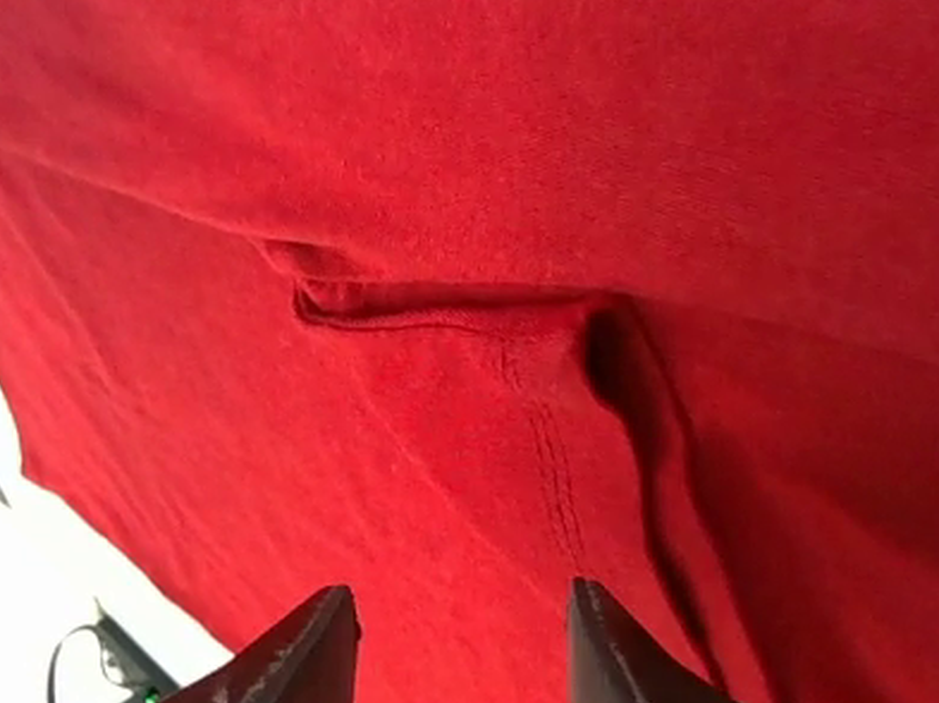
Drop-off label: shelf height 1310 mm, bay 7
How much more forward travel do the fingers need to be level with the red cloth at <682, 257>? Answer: Depth-wise, along the approach, the red cloth at <682, 257> lies in front of the fingers by 3.9 centimeters.
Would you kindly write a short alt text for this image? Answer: Folded red fabric seen from a gripper's camera.
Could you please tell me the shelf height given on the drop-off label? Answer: 1310 mm
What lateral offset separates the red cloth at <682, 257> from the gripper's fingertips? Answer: With respect to the gripper tips, the lateral displacement of the red cloth at <682, 257> is 3.4 centimeters right.
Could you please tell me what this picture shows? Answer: It shows a close-up of creased red fabric, with two dark gripper fingers reaching in from the bottom edge.
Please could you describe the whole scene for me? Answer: Red fabric with folds and some stitched lines fills most of the view. Two dark gripper fingertips point in from the bottom, and a white surface shows at the lower left. In the bottom-left corner there is also a dark item with a thin wire and a small green spot.
